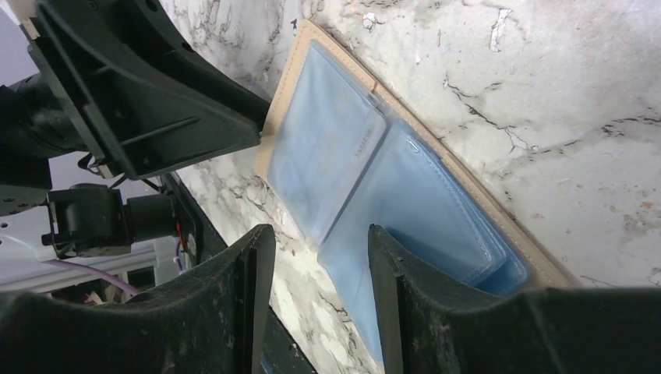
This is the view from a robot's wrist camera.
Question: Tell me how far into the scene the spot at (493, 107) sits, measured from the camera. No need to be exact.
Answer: Approximately 11cm

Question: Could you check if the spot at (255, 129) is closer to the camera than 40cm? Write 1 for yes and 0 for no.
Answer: 1

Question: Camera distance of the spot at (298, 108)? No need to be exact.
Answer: Approximately 19cm

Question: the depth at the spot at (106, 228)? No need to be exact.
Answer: Approximately 40cm

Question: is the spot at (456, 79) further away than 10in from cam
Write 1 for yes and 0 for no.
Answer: 0

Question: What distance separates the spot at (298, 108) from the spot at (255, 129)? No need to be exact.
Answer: Approximately 3cm

